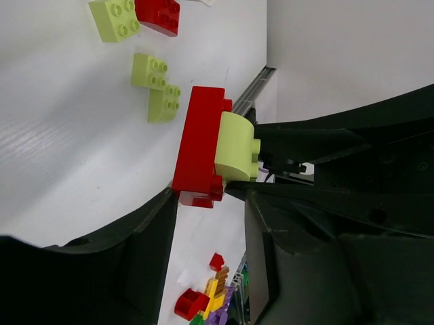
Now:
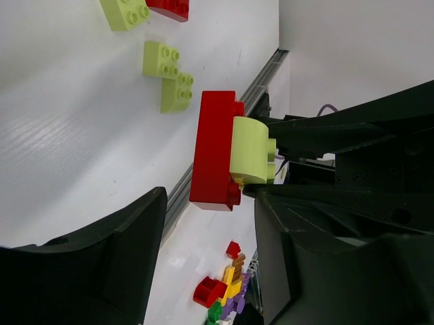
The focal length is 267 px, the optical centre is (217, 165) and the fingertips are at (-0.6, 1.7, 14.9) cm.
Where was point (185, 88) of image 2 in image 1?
[172, 99]
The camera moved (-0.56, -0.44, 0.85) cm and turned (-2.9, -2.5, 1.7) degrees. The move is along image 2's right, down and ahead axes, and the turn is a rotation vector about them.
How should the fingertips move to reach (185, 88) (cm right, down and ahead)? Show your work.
Match in image 1: (172, 99)
Lens distortion: small
Corrected for the turn = (172, 99) rotated by (2.9, 2.5, -1.7) degrees = (181, 86)
Disparity in x = 181 - 185 = -4 px, too small to triangulate
Estimated depth ≈ 30.9 cm
Right of the camera = (x - centre x) * depth / focal length = (185 - 217) * 30.9 / 267 = -3.7 cm
Down from the camera = (y - centre y) * depth / focal length = (88 - 165) * 30.9 / 267 = -8.9 cm
From the fingertips = (right, down, depth) - fingertips = (-3.7, -8.9, 30.9) - (-0.6, 1.7, 14.9) = (-3.1, -10.6, 16.0) cm
Between the fingers? no
